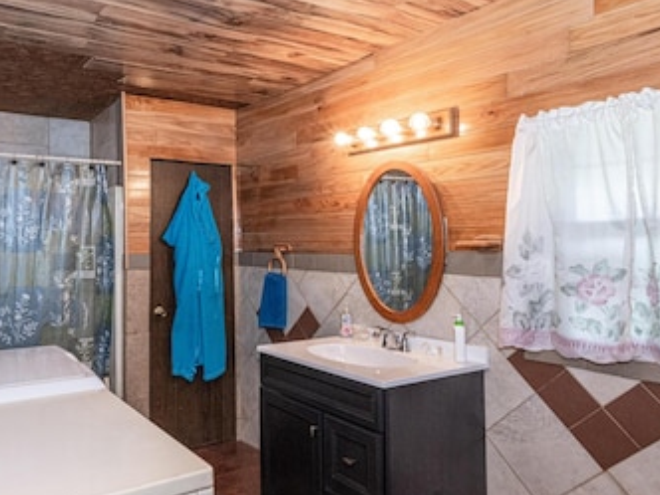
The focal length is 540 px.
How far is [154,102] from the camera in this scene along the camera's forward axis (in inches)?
121

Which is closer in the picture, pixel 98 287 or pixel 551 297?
pixel 551 297

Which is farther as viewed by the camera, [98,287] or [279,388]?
[98,287]

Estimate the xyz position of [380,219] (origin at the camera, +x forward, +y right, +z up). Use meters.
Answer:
(2.67, 0.22, 0.14)

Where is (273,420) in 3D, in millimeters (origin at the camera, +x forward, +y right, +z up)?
(2491, -273, -787)

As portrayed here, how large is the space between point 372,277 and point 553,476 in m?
1.07

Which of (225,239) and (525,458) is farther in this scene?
(225,239)

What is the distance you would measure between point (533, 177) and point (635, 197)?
1.03ft

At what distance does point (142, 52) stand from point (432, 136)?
4.48 feet

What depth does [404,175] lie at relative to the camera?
2531 millimetres

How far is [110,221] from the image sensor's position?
3039 millimetres

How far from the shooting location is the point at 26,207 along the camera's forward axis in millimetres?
2729

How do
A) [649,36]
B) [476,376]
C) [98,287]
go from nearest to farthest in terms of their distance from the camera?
[649,36] → [476,376] → [98,287]

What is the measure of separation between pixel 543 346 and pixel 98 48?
2180 millimetres

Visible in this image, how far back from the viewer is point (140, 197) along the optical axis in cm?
304

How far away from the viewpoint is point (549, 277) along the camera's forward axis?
2.06 metres

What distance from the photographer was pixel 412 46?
252 cm

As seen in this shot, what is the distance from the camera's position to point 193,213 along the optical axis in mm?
3225

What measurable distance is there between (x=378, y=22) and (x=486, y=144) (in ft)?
2.19

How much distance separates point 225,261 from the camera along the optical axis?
11.5ft

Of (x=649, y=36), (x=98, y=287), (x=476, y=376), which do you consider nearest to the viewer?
(x=649, y=36)

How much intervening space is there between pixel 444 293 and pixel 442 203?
0.38 meters

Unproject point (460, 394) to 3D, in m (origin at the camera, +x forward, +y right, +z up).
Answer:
(2.23, 0.48, -0.56)
